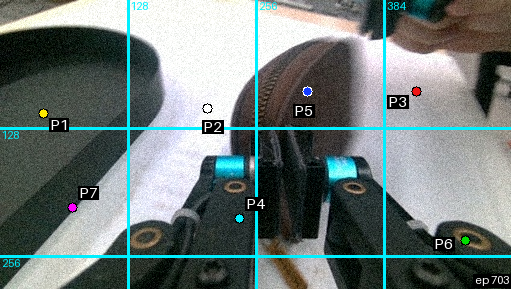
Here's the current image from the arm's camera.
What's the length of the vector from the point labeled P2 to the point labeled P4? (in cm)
approximately 17.7 cm

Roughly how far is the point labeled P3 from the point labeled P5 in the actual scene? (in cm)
approximately 21.9 cm

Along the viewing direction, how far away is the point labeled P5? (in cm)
approximately 12.7 cm

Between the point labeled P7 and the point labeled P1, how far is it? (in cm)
approximately 10.1 cm

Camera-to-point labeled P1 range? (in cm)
approximately 20.2 cm

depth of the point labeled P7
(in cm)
approximately 14.8 cm

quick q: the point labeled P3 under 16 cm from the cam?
no

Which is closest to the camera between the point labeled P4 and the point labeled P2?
the point labeled P4

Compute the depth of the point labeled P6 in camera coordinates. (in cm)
approximately 5.6 cm

